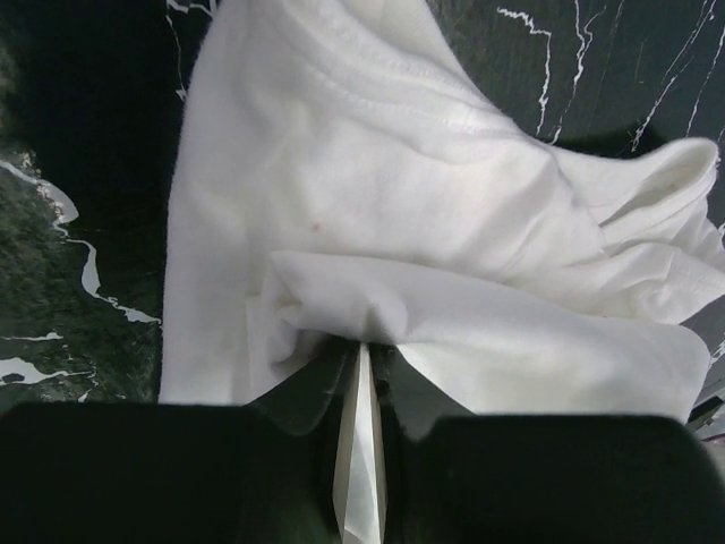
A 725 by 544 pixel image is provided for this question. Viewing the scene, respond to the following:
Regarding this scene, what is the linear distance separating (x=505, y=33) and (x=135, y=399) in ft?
0.487

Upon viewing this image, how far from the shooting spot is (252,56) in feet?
0.292

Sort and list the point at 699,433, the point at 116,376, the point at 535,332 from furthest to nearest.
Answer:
the point at 535,332, the point at 116,376, the point at 699,433

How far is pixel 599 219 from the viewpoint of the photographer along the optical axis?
6.12 inches

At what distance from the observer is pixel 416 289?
0.126m

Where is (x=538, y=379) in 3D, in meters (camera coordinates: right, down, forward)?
(0.069, 0.041, 0.174)

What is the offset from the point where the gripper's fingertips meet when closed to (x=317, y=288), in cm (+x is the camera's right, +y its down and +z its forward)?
(-1.0, -1.6, -3.7)

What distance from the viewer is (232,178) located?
101 mm

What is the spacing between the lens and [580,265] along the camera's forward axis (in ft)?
0.516

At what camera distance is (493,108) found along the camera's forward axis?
0.379ft

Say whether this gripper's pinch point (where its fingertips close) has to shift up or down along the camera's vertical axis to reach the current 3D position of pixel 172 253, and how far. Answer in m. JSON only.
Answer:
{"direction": "up", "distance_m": 0.025}

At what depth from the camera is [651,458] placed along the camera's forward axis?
0.104 ft

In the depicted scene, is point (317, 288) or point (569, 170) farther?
point (569, 170)

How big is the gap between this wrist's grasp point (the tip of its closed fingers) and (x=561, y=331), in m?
0.073

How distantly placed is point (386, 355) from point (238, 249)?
4.6cm

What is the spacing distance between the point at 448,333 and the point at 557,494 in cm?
10.6

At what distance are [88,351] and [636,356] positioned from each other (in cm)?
20.7

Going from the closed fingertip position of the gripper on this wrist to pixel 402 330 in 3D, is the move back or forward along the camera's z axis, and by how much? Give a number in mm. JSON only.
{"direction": "back", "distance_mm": 25}

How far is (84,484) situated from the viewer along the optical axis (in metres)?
0.030

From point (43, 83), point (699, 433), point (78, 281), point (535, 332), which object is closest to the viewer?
point (699, 433)

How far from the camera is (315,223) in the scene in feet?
0.367

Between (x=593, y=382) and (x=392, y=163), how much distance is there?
0.143 m

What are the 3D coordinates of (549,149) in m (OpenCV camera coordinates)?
(0.059, -0.040, 0.140)

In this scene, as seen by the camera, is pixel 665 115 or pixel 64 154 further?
pixel 665 115

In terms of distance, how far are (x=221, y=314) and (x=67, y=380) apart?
0.046 m

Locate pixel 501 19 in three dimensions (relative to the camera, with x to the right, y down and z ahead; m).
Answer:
(0.035, -0.065, 0.111)
